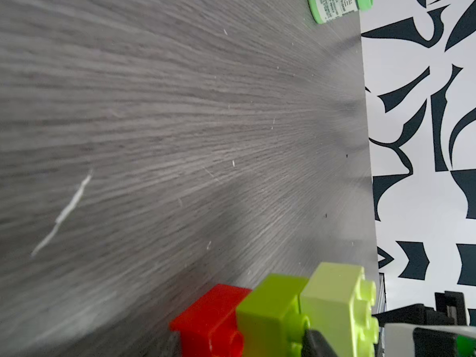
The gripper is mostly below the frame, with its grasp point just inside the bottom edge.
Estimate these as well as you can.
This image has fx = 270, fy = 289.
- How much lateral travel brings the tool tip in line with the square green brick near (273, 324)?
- right: 14 millimeters
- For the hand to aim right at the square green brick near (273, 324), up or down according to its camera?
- up
